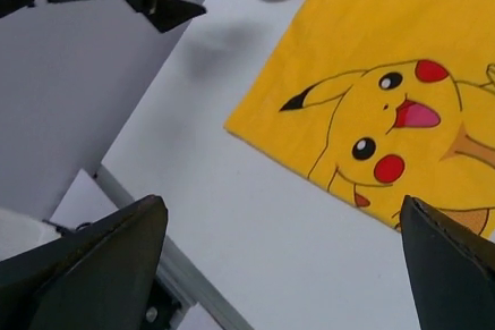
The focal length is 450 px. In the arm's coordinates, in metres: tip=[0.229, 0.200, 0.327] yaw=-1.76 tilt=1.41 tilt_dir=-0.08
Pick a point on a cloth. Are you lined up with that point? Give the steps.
Cloth: at (468, 65)
Spot straight below the gripper: (485, 321)
Offset right in the picture ≈ 0.030 m (as if seen from straight overhead; perspective puts the point's pixel left of the landing spot)
Offset up in the picture ≈ 0.259 m
Picture right, in the arm's axes = (cos(yaw), sin(yaw)) = (cos(-1.76), sin(-1.76)) = (-0.188, -0.982)
Picture up, in the arm's axes = (-sin(yaw), cos(yaw)) = (0.982, -0.188)
Move = offset right × picture right + offset up × picture up = 0.030 × (-0.188, -0.982) + 0.259 × (0.982, -0.188) = (0.249, -0.078) m
Goal = tip + move = (0.229, 0.200) + (0.249, -0.078) = (0.478, 0.122) m
Distance to move = √(0.249² + (-0.078)²) = 0.261 m
Lined up (within 0.02 m)? 0.261 ≥ 0.02, so no
